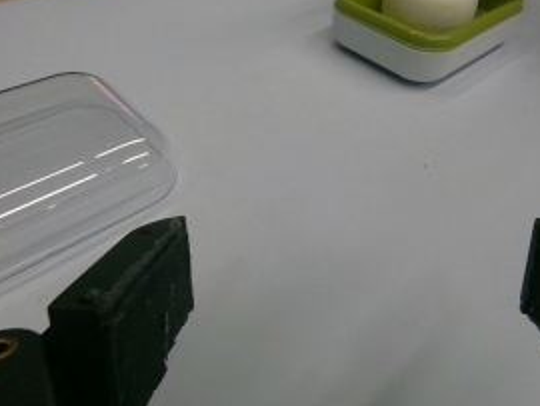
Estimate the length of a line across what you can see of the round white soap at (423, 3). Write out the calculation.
Physical span ≈ 6.3 cm
Opposite edges: (383, 3), (477, 3)
Apparent span = 477 − 383 = 94 px
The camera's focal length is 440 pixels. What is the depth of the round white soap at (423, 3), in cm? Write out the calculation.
Distance from the camera = focal length × physical span ÷ apparent span = 440 × 6.3 ÷ 94 = 29.5 cm
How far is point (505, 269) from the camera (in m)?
0.200
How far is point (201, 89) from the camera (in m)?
0.272
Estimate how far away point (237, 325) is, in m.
0.172
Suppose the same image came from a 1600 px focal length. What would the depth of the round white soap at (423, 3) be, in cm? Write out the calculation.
Distance from the camera = focal length × physical span ÷ apparent span = 1600 × 6.3 ÷ 94 = 107.2 cm
